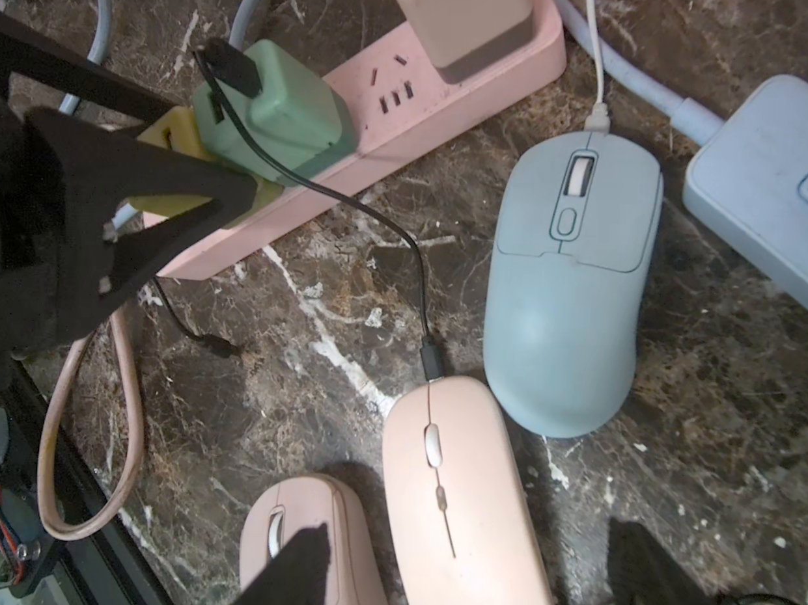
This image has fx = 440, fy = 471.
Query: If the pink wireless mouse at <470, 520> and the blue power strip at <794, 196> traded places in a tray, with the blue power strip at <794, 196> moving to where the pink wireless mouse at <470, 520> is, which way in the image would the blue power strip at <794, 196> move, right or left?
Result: left
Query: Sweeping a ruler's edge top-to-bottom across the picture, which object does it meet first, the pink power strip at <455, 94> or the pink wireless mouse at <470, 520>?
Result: the pink power strip
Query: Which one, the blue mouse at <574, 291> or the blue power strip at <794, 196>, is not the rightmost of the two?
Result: the blue mouse
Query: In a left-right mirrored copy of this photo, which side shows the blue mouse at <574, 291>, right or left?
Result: left
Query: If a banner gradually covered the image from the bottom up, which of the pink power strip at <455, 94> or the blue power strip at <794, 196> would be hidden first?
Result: the blue power strip
